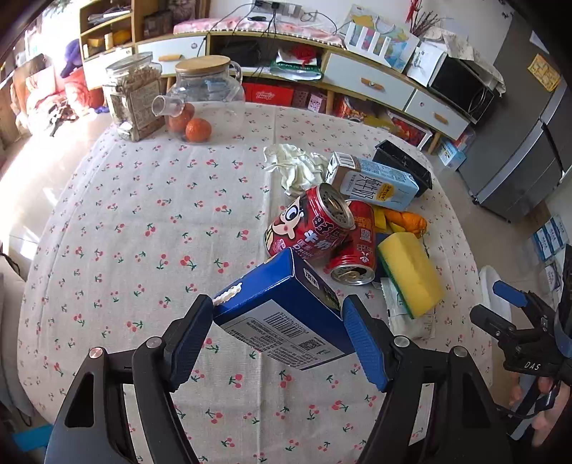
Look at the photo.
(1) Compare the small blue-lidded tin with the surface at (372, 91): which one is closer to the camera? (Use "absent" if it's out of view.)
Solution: absent
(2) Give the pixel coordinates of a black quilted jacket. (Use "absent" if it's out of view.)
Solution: absent
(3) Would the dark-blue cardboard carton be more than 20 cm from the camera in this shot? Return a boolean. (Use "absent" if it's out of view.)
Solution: false
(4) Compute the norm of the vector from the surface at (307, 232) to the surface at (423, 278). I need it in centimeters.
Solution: 11.9
